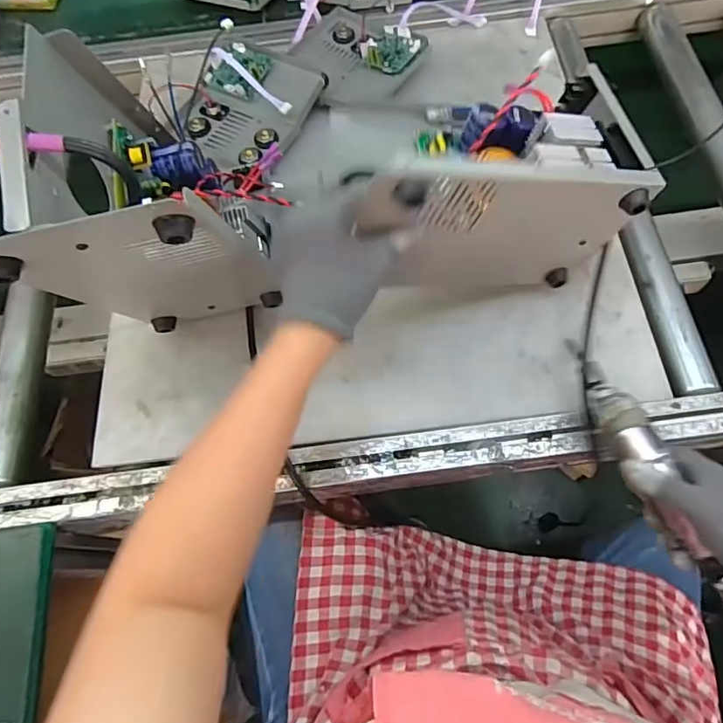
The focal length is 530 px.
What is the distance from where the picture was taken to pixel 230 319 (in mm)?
594

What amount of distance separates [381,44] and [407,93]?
7.6 centimetres

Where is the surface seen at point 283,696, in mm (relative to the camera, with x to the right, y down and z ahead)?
(-73, 325, 539)

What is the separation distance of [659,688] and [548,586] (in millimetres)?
155

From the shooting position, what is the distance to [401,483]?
0.555 metres

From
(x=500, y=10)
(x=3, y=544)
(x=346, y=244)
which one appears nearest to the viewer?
(x=346, y=244)

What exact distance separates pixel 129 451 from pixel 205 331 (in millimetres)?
144

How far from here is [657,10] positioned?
28.91 inches

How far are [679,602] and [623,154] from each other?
20.50 inches

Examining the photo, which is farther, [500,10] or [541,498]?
[541,498]

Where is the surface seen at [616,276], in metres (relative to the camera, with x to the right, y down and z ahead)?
(0.288, -0.096, 0.568)

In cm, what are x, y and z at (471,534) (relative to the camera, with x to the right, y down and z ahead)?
(24.8, 38.1, 117.7)

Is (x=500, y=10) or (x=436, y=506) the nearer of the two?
(x=500, y=10)

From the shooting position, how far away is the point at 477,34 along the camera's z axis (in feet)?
2.371

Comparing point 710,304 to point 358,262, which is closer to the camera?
point 358,262

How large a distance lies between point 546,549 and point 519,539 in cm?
5.9

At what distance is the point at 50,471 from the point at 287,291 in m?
0.955

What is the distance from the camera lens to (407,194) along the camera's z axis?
0.369m

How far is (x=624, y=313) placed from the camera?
55.4 centimetres

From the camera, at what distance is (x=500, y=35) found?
72.1cm

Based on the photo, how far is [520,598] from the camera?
26.03 inches

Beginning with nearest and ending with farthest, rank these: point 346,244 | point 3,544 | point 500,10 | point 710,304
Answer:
point 346,244
point 3,544
point 500,10
point 710,304

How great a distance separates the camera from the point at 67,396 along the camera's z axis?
117.4cm
